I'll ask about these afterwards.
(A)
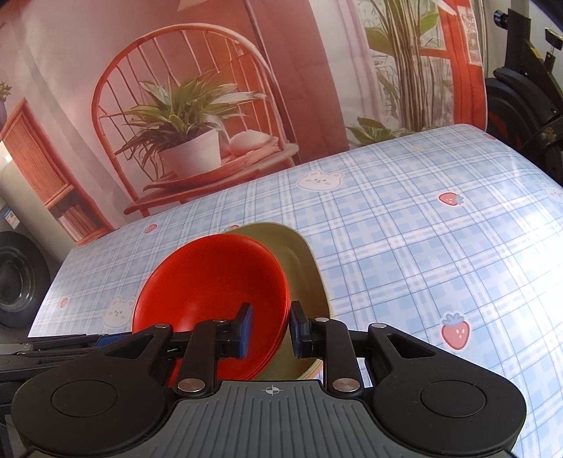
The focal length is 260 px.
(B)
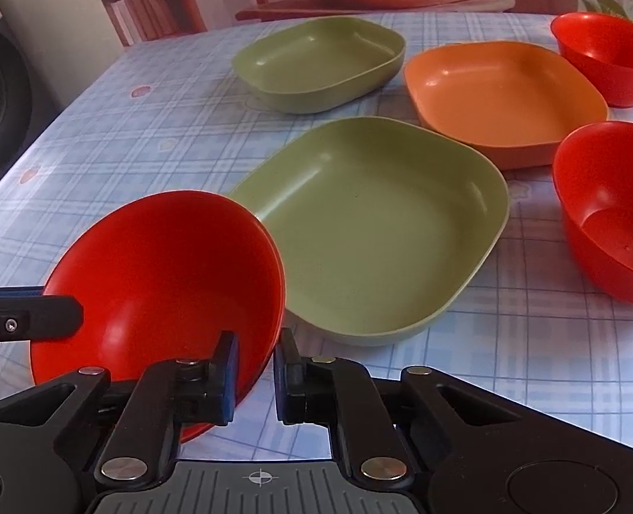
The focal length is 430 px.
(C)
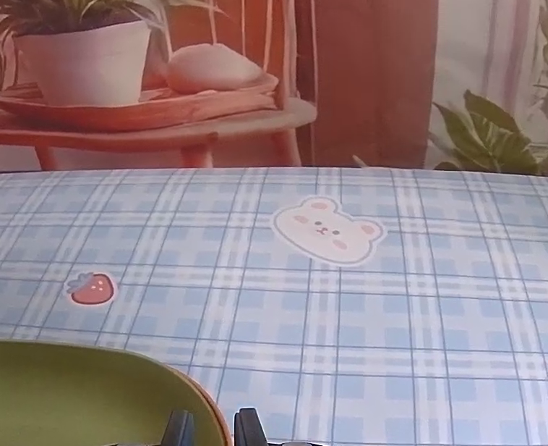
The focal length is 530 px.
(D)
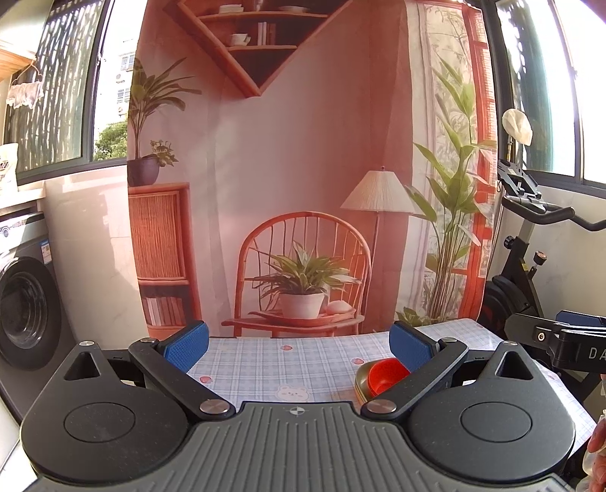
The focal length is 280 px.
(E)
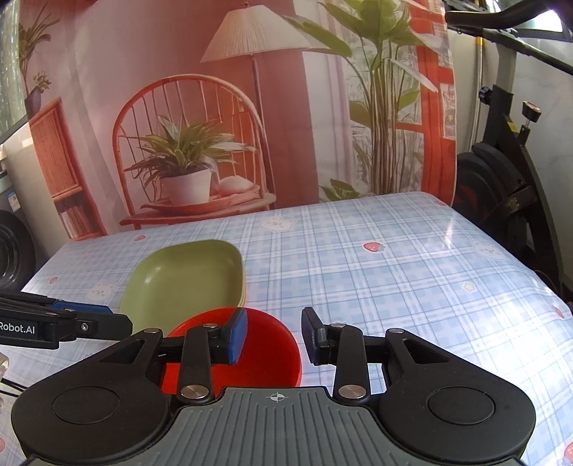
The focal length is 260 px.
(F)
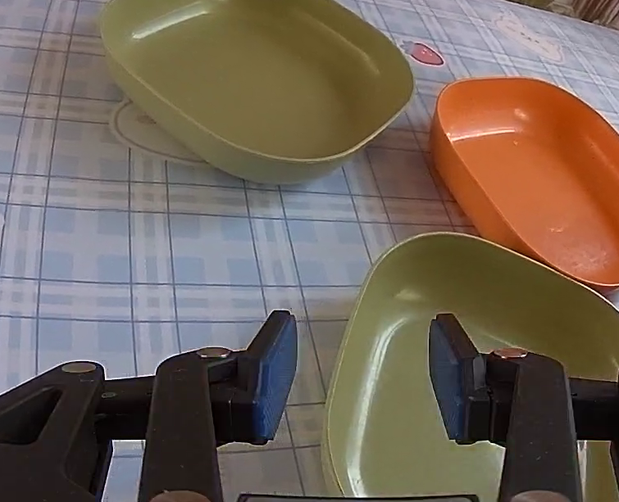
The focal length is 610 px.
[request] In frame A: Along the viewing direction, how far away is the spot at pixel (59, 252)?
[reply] 45.2 in
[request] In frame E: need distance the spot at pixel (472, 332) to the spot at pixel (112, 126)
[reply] 33.0 in
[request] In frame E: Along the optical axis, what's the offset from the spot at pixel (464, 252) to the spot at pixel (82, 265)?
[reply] 6.0 in
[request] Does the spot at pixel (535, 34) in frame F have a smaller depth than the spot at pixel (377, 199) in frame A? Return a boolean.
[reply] false
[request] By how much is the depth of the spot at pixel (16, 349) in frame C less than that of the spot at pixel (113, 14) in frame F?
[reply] 2.6 in
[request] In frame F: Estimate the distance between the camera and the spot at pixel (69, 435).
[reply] 3.0 in
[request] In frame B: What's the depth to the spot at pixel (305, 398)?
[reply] 3.7 in
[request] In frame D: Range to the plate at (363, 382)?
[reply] 18.6 in
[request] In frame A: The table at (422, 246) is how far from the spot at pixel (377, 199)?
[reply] 3.5 in
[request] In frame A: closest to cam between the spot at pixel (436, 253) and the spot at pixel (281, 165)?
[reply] the spot at pixel (436, 253)
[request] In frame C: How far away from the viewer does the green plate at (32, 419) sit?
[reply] 7.3 in
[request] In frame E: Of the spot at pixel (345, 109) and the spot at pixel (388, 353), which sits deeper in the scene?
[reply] the spot at pixel (345, 109)
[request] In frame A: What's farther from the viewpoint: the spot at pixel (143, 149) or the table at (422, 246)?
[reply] the spot at pixel (143, 149)
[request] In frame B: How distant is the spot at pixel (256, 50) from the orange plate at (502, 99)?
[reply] 9.6 in
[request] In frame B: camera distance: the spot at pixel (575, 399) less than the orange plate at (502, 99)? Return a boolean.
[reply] true
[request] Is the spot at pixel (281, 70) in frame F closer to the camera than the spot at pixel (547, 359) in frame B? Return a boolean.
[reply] false
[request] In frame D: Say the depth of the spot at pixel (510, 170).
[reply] 31.8 in
